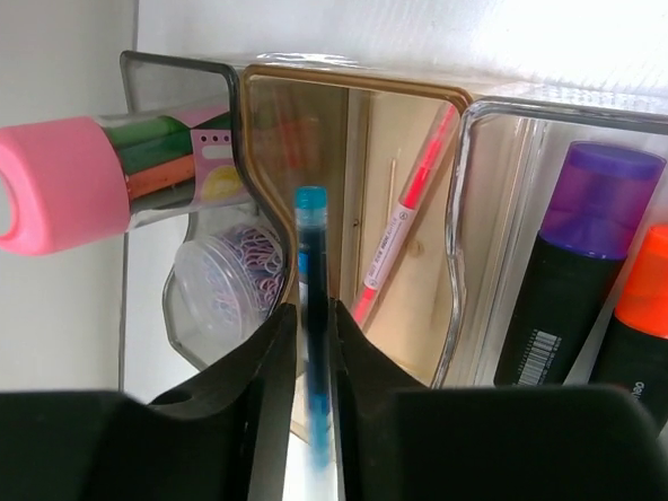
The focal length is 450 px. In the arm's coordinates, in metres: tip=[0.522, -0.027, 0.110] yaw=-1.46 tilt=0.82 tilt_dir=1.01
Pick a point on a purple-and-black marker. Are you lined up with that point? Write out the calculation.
Purple-and-black marker: at (574, 261)
Where the gripper would land if lowered vertically: (424, 243)
Error right in the picture ~ 0.064 m
Error up in the picture ~ 0.015 m (measured parallel to the ground, though from here the point appears below the landing spot)
Picture right, in the arm's axes = (cos(yaw), sin(yaw)) = (cos(-1.46), sin(-1.46)) = (0.111, -0.994)
Picture up, in the arm's axes = (-sin(yaw), cos(yaw)) = (0.994, 0.111)
Move = error right * picture right + error up * picture up = 0.064 * (0.111, -0.994) + 0.015 * (0.994, 0.111) = (0.022, -0.062) m
Target = tip + move = (0.522, -0.027) + (0.022, -0.062) = (0.544, -0.089) m
Length of the move = sqrt(0.022**2 + (-0.062)**2) = 0.066 m
Lined up (within 0.02 m)? 0.066 >= 0.02, so no
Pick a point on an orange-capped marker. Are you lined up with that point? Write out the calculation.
Orange-capped marker: at (648, 317)
Where the gripper would land if lowered vertically: (424, 243)
Error right in the picture ~ 0.088 m
Error up in the picture ~ 0.000 m
Picture right, in the arm's axes = (cos(yaw), sin(yaw)) = (cos(-1.46), sin(-1.46)) = (0.111, -0.994)
Picture up, in the arm's axes = (-sin(yaw), cos(yaw)) = (0.994, 0.111)
Move = error right * picture right + error up * picture up = 0.088 * (0.111, -0.994) + 0.000 * (0.994, 0.111) = (0.010, -0.087) m
Target = tip + move = (0.522, -0.027) + (0.010, -0.087) = (0.532, -0.114) m
Length of the move = sqrt(0.010**2 + (-0.087)**2) = 0.088 m
Lined up (within 0.02 m)? 0.088 >= 0.02, so no
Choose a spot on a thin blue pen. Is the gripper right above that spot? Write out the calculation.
Thin blue pen: at (313, 249)
Where the gripper would land if lowered vertically: (424, 243)
Error right in the picture ~ 0.008 m (measured parallel to the ground, though from here the point appears left of the landing spot)
Error up in the picture ~ 0.025 m
Picture right, in the arm's axes = (cos(yaw), sin(yaw)) = (cos(-1.46), sin(-1.46)) = (0.111, -0.994)
Picture up, in the arm's axes = (-sin(yaw), cos(yaw)) = (0.994, 0.111)
Move = error right * picture right + error up * picture up = 0.008 * (0.111, -0.994) + 0.025 * (0.994, 0.111) = (0.026, -0.005) m
Target = tip + move = (0.522, -0.027) + (0.026, -0.005) = (0.548, -0.032) m
Length of the move = sqrt(0.026**2 + (-0.005)**2) = 0.026 m
Lined up (within 0.02 m)? 0.026 >= 0.02, so no
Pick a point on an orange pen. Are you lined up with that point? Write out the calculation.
Orange pen: at (400, 221)
Where the gripper would land if lowered vertically: (424, 243)
Error right in the picture ~ -0.012 m
Error up in the picture ~ 0.008 m
Picture right, in the arm's axes = (cos(yaw), sin(yaw)) = (cos(-1.46), sin(-1.46)) = (0.111, -0.994)
Picture up, in the arm's axes = (-sin(yaw), cos(yaw)) = (0.994, 0.111)
Move = error right * picture right + error up * picture up = -0.012 * (0.111, -0.994) + 0.008 * (0.994, 0.111) = (0.007, 0.013) m
Target = tip + move = (0.522, -0.027) + (0.007, 0.013) = (0.529, -0.014) m
Length of the move = sqrt(0.007**2 + 0.013**2) = 0.015 m
Lined up (within 0.02 m)? 0.015 < 0.02, so yes
